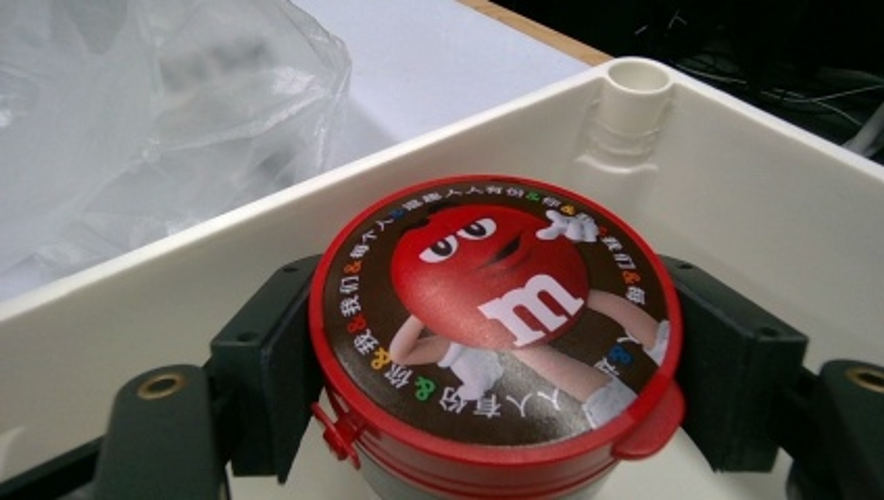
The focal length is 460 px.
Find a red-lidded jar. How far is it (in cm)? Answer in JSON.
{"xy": [495, 317], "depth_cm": 6.1}
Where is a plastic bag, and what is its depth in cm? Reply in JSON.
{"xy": [157, 138], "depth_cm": 25.0}
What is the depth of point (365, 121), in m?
0.25
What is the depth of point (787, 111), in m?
1.42
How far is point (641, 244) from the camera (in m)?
0.07
